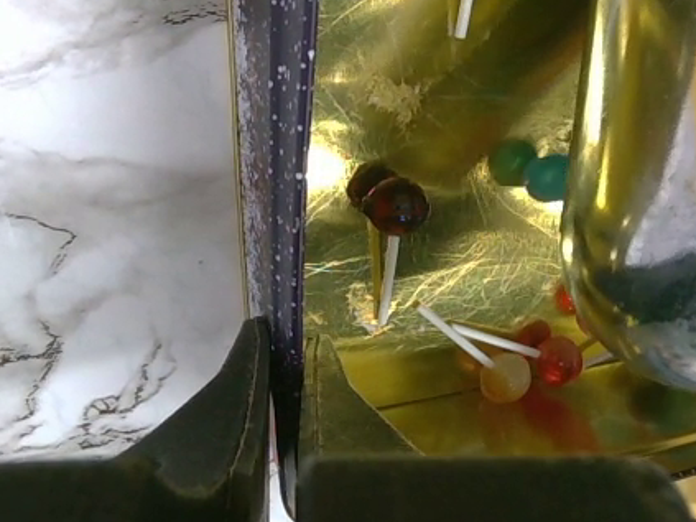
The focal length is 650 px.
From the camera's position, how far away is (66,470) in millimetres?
34

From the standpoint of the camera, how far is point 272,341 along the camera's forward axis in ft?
0.417

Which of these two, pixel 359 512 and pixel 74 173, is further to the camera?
pixel 74 173

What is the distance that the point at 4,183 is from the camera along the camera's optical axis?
132mm

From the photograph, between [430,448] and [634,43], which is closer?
[634,43]

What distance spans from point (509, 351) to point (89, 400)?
0.116m

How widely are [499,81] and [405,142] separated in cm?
2.7

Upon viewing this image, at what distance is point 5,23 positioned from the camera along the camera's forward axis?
4.74 inches

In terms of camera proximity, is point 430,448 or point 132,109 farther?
point 430,448

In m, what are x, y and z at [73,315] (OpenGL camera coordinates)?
(-0.065, -0.013, -0.149)

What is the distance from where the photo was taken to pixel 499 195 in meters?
0.173

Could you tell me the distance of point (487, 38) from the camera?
153 mm

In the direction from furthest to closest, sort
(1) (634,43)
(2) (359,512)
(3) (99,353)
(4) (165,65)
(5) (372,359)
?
(5) (372,359) > (3) (99,353) > (4) (165,65) > (1) (634,43) > (2) (359,512)

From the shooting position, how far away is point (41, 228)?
0.138m

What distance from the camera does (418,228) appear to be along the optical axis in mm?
170

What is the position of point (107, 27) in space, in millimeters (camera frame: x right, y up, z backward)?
(-48, 47, -127)

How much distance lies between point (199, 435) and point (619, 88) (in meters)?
0.091

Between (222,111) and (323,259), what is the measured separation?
4.5 cm

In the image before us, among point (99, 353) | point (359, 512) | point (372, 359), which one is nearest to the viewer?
point (359, 512)

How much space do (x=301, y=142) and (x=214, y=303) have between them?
8.3 centimetres

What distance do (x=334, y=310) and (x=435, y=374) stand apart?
0.037m

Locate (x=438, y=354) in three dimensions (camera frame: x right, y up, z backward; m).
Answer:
(0.026, -0.027, -0.186)

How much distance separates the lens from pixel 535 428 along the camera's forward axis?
0.180 m
